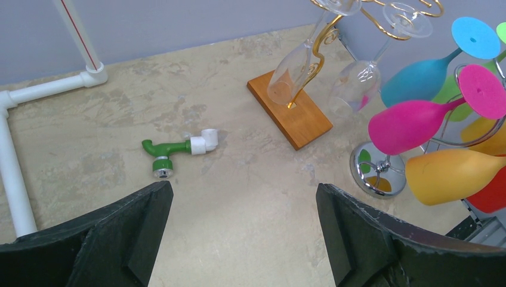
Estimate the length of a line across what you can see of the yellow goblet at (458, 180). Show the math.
True span ≈ 7.2 cm
Opposite edges: (452, 149), (462, 198)
Apparent span = sqrt((462 - 452)^2 + (198 - 149)^2) = 50 px
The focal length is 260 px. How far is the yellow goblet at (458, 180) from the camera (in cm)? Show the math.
Depth = focal length * true span / apparent span = 260 * 7.2 / 50 = 37.4 cm
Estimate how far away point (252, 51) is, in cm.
72.0
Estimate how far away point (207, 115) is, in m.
0.60
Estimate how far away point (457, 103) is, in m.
0.34
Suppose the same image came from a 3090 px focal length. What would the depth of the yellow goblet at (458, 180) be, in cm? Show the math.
Depth = focal length * true span / apparent span = 3090 * 7.2 / 50 = 445.0 cm
